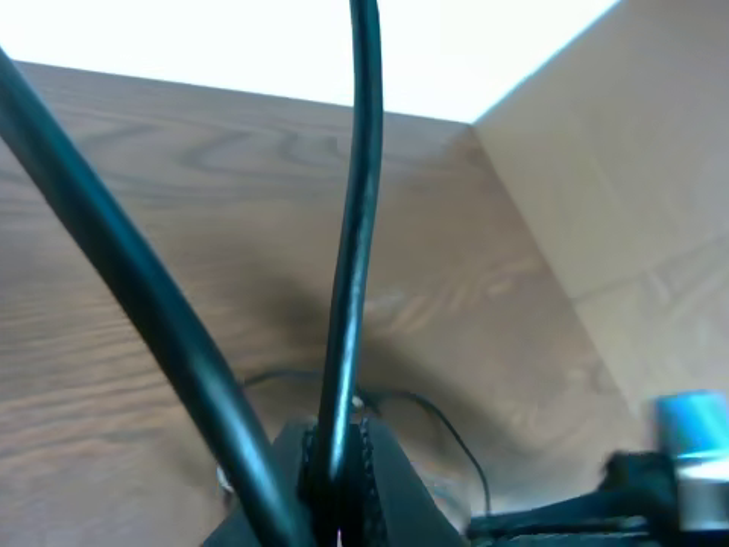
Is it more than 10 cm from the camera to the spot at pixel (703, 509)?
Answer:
Yes
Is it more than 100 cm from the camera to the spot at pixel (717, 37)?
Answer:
No
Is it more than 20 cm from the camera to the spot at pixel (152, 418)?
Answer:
Yes
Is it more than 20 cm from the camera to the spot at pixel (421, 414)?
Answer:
Yes
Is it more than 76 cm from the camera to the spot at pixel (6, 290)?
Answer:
No
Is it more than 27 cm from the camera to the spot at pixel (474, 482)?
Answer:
Yes
